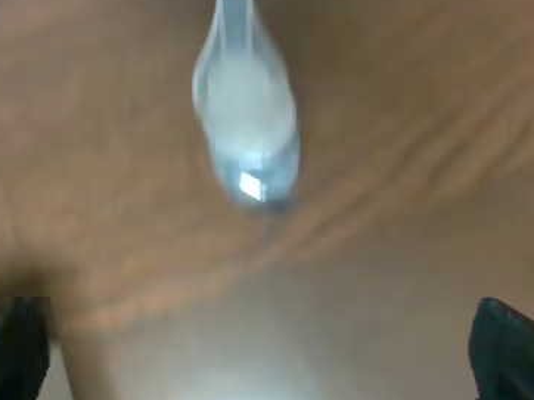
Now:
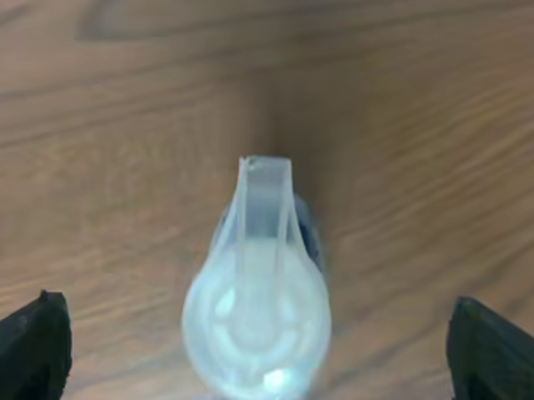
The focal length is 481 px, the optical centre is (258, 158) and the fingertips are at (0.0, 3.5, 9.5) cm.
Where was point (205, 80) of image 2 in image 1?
[190, 3]
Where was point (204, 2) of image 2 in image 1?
out of view
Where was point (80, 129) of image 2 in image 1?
[92, 57]
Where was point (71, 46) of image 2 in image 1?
out of view
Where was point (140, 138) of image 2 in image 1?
[143, 57]
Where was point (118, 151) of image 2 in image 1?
[127, 70]
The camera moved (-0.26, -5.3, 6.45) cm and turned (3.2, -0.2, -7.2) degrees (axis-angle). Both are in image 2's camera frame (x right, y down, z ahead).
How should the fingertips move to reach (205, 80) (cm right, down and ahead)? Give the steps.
Match in image 1: (190, 3)
Lens distortion: small
Without the rotation = (190, 3) rotated by (-3.2, 0.2, 7.2) degrees = (211, 25)
Shift in y = 25 − 80 = -55 px
Pixels from centre = 25 − 158 = -133 px
Depth = (focal length × move down − pixels from centre × move ahead) ÷ shift = (481 × (-5.3) − (-133) × 6.45) ÷ (-55) = (-2549.3 − (-857.85)) ÷ (-55) = -1691.45 ÷ (-55) = 30.8 cm
Right of the camera = (x − centre x) × depth ÷ focal length = (205 − 258) × 30.8 ÷ 481 = -3.4 cm
Down from the camera = (y − centre y) × depth ÷ focal length = (80 − 158) × 30.8 ÷ 481 = -5.0 cm
From the fingertips = (right, down, depth) − fingertips = (-3.4, -5.0, 30.8) − (0.0, 3.5, 9.5) = (-3.4, -8.5, 21.3) cm
Between the fingers? no
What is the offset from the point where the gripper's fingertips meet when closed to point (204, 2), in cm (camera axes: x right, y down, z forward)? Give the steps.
Match in image 1: out of view, so can't triangulate
Depth by eye ≈ 30.9 cm
Right of the camera = (x − centre x) × depth ÷ focal length = (204 − 258) × 30.9 ÷ 481 = -3.5 cm
Down from the camera = (y − centre y) × depth ÷ focal length = (2 − 158) × 30.9 ÷ 481 = -10.0 cm
From the fingertips = (right, down, depth) − fingertips = (-3.5, -10.0, 30.9) − (0.0, 3.5, 9.5) = (-3.5, -13.5, 21.4) cm
Between the fingers? no
